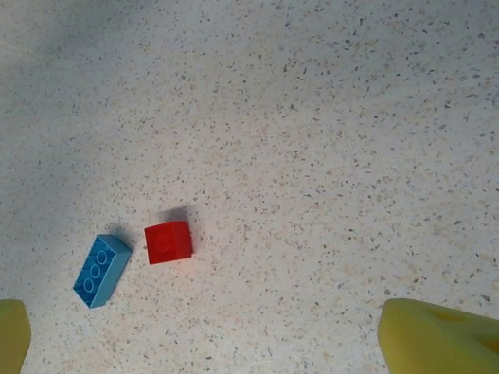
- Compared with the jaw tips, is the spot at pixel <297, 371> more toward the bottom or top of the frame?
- bottom
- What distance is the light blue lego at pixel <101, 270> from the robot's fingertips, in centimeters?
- 27.6 cm
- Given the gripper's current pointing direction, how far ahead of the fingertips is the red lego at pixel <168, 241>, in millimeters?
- 183 mm
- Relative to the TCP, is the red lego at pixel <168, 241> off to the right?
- no
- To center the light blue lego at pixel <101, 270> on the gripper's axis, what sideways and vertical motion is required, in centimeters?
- 9.3 cm left, then 15.8 cm down
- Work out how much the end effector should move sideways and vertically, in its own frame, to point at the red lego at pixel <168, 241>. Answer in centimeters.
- 2.6 cm left, then 10.8 cm down
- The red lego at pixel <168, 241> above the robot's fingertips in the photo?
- yes
